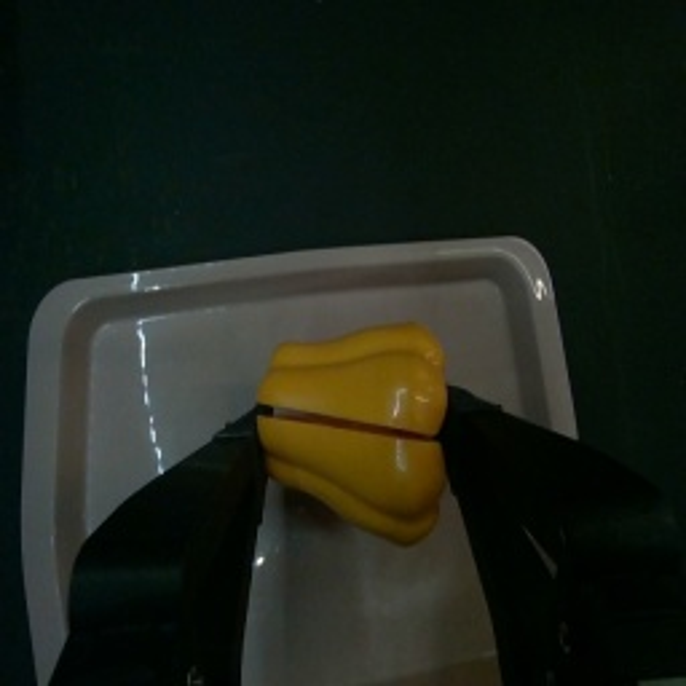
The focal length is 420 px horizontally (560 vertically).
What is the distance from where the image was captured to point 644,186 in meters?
0.207

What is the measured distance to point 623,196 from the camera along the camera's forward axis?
206mm

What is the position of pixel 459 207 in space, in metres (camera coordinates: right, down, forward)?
(0.054, -0.048, 0.196)

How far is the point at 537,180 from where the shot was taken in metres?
0.201

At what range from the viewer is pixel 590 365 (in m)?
0.199

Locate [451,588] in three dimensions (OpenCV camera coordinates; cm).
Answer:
(4.5, 7.7, 17.6)

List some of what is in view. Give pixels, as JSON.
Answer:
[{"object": "squash", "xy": [357, 430]}, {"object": "board", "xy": [151, 349]}]

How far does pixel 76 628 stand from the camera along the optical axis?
69 millimetres

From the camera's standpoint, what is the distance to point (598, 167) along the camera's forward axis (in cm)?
20.5

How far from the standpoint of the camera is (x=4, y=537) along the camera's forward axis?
0.534ft

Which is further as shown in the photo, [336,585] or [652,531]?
[336,585]

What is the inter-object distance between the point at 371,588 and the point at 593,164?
0.602 feet

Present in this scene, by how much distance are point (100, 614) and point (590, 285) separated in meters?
0.214

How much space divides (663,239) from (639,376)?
54mm

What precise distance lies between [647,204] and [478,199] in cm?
8.9

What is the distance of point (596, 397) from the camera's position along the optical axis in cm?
19.8
